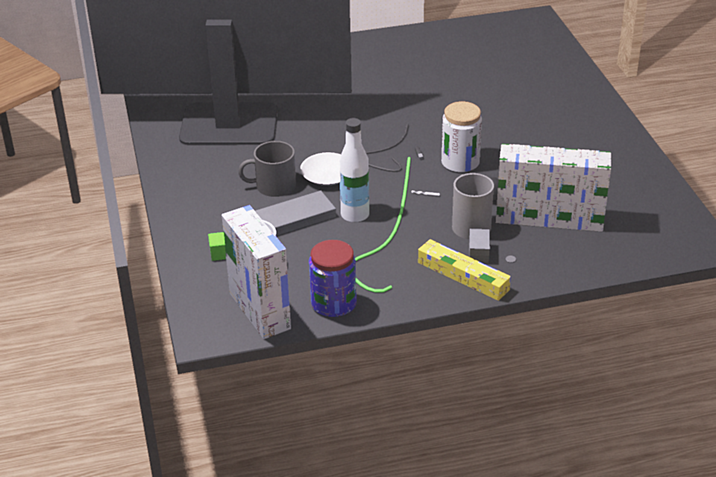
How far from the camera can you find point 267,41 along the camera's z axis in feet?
9.352

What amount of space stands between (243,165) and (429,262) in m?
0.477

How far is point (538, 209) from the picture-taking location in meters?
2.645

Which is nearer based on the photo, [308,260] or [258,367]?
[308,260]

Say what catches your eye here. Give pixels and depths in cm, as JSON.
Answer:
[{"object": "box", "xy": [298, 212], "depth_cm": 268.3}]

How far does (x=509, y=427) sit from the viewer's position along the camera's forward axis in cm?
328.7

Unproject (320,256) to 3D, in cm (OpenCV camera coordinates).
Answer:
(-7.1, 3.3, 240.3)

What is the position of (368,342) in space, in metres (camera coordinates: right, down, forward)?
(0.028, 0.289, 3.546)

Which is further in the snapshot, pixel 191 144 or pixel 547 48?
pixel 547 48

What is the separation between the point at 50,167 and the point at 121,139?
30.9 centimetres

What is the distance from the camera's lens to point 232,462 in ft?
10.523

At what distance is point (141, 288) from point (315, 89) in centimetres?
109.3

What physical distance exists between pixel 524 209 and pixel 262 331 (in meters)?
0.628

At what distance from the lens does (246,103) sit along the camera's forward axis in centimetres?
304.7

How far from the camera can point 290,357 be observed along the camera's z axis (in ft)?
11.494

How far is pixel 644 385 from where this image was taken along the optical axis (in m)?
3.398

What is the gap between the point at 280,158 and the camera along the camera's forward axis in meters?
2.807

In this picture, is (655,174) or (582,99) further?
(582,99)
